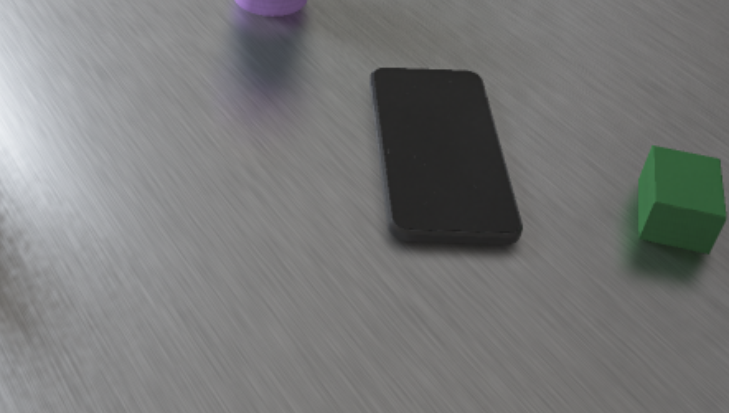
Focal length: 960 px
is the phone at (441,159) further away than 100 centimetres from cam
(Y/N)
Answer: N.
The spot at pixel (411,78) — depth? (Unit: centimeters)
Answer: ~58.0 centimetres.
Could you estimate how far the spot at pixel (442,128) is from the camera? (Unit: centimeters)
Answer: ~54.9 centimetres.
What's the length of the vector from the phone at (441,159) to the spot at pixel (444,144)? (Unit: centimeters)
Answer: ~1.3 centimetres.
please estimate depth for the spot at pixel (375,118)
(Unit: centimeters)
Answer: ~55.4 centimetres.
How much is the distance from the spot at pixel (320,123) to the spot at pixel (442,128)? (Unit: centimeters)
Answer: ~6.9 centimetres.
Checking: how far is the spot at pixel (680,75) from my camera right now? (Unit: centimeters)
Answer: ~62.6 centimetres.
